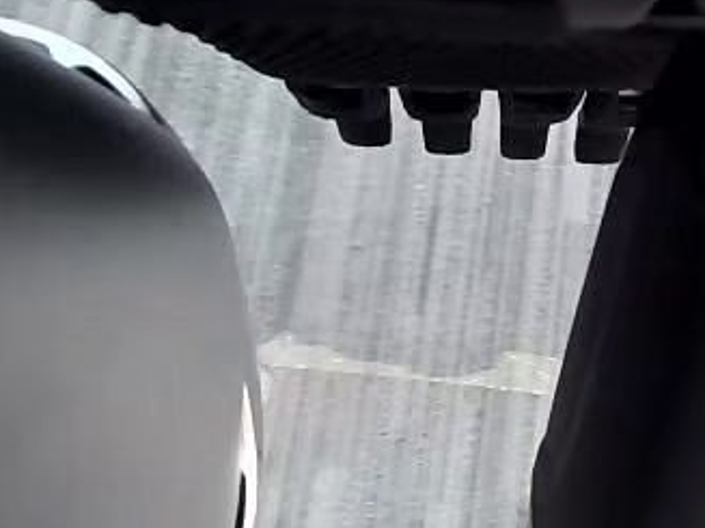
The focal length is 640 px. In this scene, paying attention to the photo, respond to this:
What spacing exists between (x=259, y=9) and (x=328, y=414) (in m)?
0.506

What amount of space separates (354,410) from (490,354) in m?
0.133

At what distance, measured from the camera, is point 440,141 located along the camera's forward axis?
0.226 meters

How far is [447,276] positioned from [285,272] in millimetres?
142

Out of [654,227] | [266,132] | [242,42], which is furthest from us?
[266,132]

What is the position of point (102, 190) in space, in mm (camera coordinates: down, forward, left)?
(-20, 185, 62)

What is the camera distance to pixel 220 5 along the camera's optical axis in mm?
90

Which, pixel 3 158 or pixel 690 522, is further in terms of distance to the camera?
pixel 3 158

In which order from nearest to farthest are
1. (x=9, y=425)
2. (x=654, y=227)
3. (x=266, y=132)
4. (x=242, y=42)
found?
(x=654, y=227) → (x=242, y=42) → (x=9, y=425) → (x=266, y=132)

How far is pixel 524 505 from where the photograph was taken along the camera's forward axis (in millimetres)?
600

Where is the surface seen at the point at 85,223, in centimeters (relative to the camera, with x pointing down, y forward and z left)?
(-1.1, 17.6, 6.3)

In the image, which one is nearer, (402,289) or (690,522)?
(690,522)

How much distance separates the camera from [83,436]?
16.9 centimetres

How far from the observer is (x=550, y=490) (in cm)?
6.6

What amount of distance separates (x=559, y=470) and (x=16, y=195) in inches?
5.19

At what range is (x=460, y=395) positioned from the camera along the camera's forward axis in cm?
59.2

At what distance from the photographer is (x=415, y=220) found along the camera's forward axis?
58.7cm

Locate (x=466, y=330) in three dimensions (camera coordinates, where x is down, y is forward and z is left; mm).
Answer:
(62, 594, -105)

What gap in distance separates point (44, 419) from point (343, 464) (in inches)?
17.22

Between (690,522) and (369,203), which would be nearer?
(690,522)

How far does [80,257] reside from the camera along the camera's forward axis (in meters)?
0.173

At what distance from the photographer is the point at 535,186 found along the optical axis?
0.612 meters

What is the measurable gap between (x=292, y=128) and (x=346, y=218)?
0.292ft
